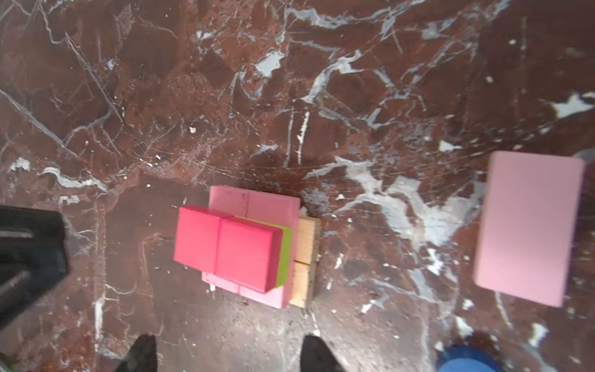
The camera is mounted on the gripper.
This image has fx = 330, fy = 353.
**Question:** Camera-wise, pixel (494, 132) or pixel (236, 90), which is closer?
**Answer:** Pixel (494, 132).

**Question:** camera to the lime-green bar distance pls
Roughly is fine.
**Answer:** Approximately 19 cm.

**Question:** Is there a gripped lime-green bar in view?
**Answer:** No.

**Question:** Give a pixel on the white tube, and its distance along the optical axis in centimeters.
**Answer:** I'd need a view that shows the white tube, and this one doesn't.

